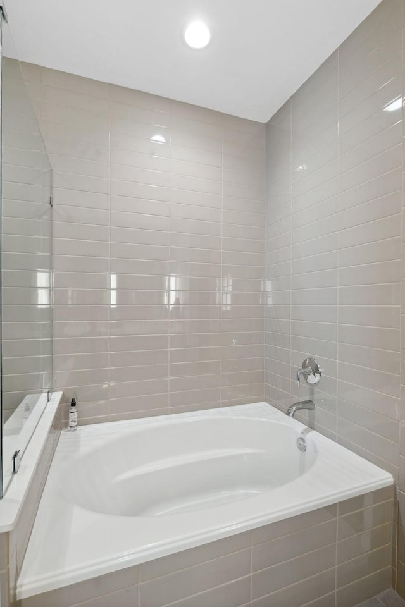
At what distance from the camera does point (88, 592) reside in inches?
34.1

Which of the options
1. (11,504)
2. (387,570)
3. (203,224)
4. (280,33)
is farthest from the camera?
(203,224)

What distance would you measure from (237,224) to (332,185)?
0.74 meters

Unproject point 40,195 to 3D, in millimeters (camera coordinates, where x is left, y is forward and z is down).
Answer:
(801, 1521, -536)

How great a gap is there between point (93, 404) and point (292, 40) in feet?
7.68

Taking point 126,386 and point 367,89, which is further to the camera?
point 126,386

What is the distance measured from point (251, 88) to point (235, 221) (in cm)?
84

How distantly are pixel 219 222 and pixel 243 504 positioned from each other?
5.62 feet

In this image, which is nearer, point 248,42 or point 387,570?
point 387,570

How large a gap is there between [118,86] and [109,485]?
2.39 metres

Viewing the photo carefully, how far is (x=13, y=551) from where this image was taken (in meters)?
0.81

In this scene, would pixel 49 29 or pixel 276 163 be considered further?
pixel 276 163

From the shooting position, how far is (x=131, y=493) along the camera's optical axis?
1.73 m

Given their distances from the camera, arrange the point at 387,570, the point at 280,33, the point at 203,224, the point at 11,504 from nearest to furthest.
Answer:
the point at 11,504
the point at 387,570
the point at 280,33
the point at 203,224

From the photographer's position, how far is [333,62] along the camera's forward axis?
171 cm

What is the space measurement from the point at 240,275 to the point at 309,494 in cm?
145

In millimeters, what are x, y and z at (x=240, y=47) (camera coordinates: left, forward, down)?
(-207, 1669, -1390)

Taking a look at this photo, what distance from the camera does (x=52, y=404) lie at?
1657mm

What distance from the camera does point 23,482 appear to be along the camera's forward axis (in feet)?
3.05

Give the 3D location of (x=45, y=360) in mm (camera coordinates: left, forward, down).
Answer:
(835, 1644, 302)

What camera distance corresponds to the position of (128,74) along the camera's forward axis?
1869 millimetres

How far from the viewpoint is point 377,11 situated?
4.69 feet

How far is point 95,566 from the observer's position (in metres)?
0.87
